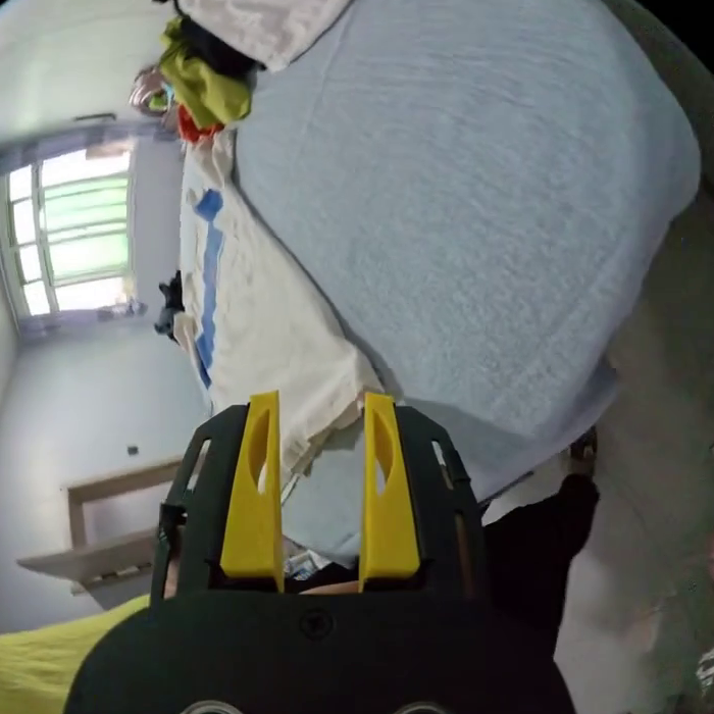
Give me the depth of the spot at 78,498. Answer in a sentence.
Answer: The estimated depth of the spot at 78,498 from the camera is 2.33 m.
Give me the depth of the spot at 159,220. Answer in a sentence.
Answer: The estimated depth of the spot at 159,220 from the camera is 4.44 m.
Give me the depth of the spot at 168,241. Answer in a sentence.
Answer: The estimated depth of the spot at 168,241 from the camera is 4.76 m.
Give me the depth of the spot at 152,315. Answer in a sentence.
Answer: The estimated depth of the spot at 152,315 from the camera is 5.42 m.
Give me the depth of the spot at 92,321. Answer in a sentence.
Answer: The estimated depth of the spot at 92,321 from the camera is 4.50 m.
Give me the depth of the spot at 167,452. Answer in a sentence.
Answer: The estimated depth of the spot at 167,452 from the camera is 3.49 m.
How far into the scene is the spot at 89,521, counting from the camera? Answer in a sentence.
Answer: The spot at 89,521 lies at roughly 2.28 m from the camera.
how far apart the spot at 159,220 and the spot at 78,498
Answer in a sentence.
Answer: The direct distance between the spot at 159,220 and the spot at 78,498 works out to 5.06 m.
